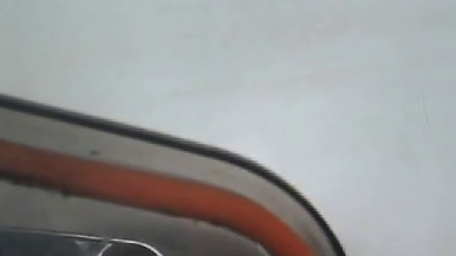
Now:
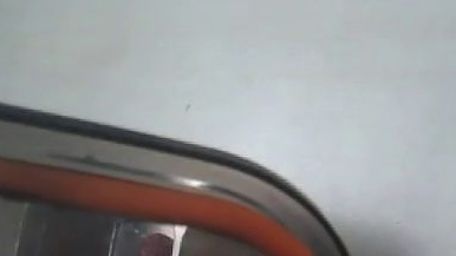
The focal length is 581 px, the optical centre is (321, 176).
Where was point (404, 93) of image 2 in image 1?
[287, 102]
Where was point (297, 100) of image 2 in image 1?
[192, 121]
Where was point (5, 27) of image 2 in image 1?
out of view
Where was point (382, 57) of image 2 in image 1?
[263, 69]
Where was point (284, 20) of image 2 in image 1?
[170, 43]
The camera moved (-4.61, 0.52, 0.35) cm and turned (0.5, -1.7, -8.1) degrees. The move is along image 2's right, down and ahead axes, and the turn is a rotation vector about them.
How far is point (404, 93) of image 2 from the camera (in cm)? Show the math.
Same point in image 1: (287, 102)
Lens distortion: small
Without the rotation = (287, 102) rotated by (-0.5, 1.7, 8.1) degrees = (315, 104)
Disparity in x = 315 - 404 = -89 px
Pixels from centre = 315 - 321 = -6 px
Depth = (focal length * move right - pixels from centre * move ahead) / disparity = (581 * (-4.61) - (-6) * 0.35) / (-89) = (-2678.41 - (-2.1)) / (-89) = -2676.31 / (-89) = 30.1 cm
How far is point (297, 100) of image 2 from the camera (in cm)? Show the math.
Same point in image 1: (192, 121)
Lens distortion: small
Without the rotation = (192, 121) rotated by (-0.5, 1.7, 8.1) degrees = (219, 110)
Disparity in x = 219 - 297 = -78 px
Pixels from centre = 219 - 321 = -102 px
Depth = (focal length * move right - pixels from centre * move ahead) / disparity = (581 * (-4.61) - (-102) * 0.35) / (-78) = (-2678.41 - (-35.7)) / (-78) = -2642.71 / (-78) = 33.9 cm
